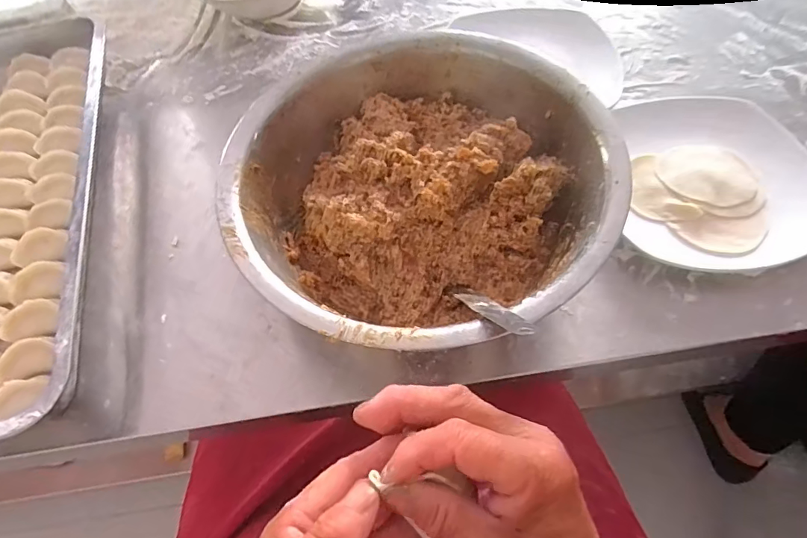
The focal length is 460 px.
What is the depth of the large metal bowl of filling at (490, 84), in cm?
36.2
